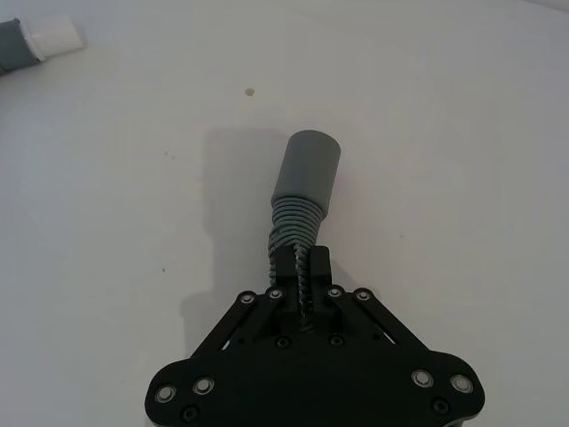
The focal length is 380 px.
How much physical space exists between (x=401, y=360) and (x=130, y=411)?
0.11 metres

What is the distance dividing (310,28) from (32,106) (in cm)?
16.5

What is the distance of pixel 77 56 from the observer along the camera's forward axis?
0.22m

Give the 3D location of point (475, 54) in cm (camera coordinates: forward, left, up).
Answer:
(22.7, -11.6, 9.7)

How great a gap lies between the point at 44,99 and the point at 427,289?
222mm

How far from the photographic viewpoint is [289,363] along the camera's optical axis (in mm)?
107

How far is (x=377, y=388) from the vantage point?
0.10 m

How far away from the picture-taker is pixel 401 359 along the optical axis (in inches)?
4.20

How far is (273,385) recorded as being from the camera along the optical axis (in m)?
0.10

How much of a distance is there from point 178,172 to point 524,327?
178 millimetres

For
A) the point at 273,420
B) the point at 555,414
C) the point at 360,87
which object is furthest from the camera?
the point at 360,87

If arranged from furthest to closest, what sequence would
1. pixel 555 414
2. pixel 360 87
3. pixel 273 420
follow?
pixel 360 87
pixel 555 414
pixel 273 420

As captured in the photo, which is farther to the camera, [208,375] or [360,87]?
[360,87]

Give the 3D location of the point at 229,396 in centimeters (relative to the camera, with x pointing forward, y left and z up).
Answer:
(9.8, 1.4, -4.7)

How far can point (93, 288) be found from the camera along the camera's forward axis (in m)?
0.17

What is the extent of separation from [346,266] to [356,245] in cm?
1.2

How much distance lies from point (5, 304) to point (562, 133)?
0.29 metres

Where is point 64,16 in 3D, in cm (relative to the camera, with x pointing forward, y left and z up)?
(22.0, 12.9, 11.5)

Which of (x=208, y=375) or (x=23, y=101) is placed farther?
(x=23, y=101)

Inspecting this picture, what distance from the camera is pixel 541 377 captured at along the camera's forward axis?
161 millimetres

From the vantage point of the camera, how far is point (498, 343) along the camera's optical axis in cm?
16.6

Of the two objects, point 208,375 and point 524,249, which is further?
point 524,249

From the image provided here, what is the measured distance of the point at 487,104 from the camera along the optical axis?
0.21 m
